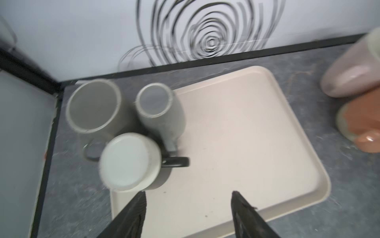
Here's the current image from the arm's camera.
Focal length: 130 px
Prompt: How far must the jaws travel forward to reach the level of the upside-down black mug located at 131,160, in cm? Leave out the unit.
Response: 6.9

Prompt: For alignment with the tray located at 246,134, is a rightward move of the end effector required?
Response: yes

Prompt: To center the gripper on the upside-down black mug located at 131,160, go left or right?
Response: left

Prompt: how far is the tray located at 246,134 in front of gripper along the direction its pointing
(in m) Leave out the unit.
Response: 0.169

